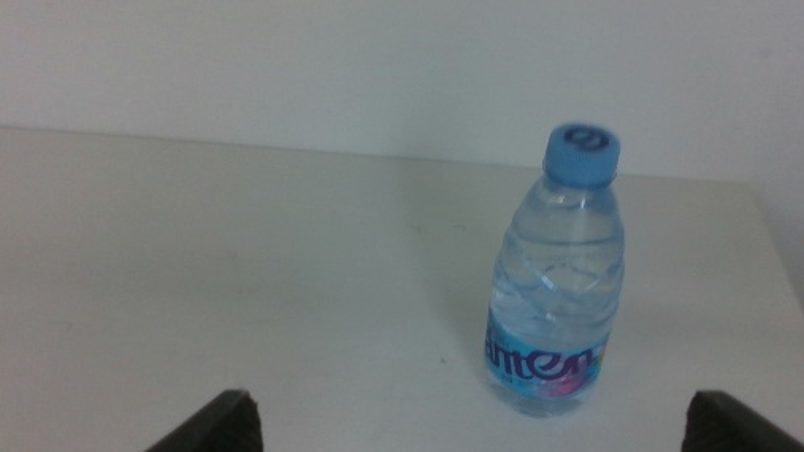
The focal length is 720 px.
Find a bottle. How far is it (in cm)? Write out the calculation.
Pixel: (558, 268)
Opposite edges: (497, 260), (621, 280)
Apparent size = √((621 − 497)² + (280 − 260)²) = 126 px
Physical size ≈ 5.9 cm
Depth = focal length × physical size / apparent size = 720 × 5.9 / 126 = 33.7 cm
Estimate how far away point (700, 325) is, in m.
0.452
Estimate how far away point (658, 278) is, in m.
0.486
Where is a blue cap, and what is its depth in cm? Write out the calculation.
Pixel: (584, 145)
Opposite edges: (545, 150), (617, 161)
Apparent size = √((617 − 545)² + (161 − 150)²) = 73 px
Physical size ≈ 3.0 cm
Depth = focal length × physical size / apparent size = 720 × 3.0 / 73 = 29.6 cm
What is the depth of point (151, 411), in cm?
38.7
